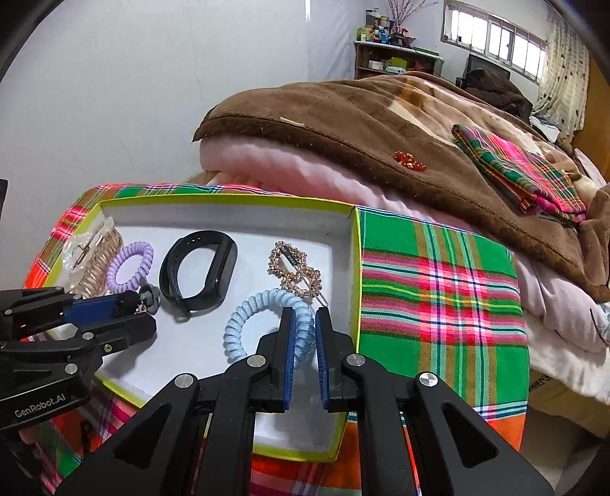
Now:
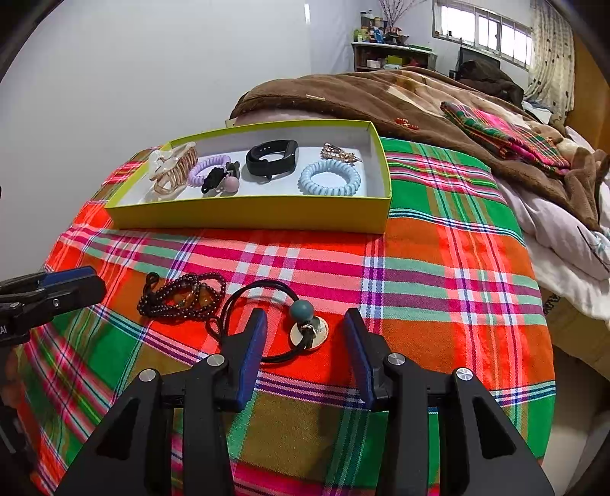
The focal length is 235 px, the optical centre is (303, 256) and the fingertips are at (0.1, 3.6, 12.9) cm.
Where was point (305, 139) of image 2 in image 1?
[255, 221]
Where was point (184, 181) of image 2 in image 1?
[103, 284]
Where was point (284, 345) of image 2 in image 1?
out of view
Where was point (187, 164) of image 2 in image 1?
[108, 254]
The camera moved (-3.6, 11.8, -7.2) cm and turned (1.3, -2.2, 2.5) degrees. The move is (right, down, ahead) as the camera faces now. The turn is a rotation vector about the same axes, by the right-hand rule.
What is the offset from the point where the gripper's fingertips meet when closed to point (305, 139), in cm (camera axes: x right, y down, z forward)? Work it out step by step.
In image 1: (255, 221)
Lens distortion: too large to triangulate
Estimated depth ~ 25.4 cm
Right of the camera ~ 0.2 cm
Down from the camera ~ -13.8 cm
From the fingertips = (right, down, depth) - fingertips = (0.2, -13.8, 25.4) - (0.1, 3.6, 12.9) = (0.1, -17.4, 12.5) cm
If I closed now, would that point be between the fingertips? no
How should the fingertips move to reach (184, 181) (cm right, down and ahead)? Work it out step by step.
In image 1: (103, 284)
Lens distortion: too large to triangulate
Estimated depth ~ 22.5 cm
Right of the camera ~ -13.0 cm
Down from the camera ~ -8.2 cm
From the fingertips = (right, down, depth) - fingertips = (-13.0, -8.2, 22.5) - (0.1, 3.6, 12.9) = (-13.1, -11.8, 9.6) cm
If I closed now, would that point be between the fingertips? no
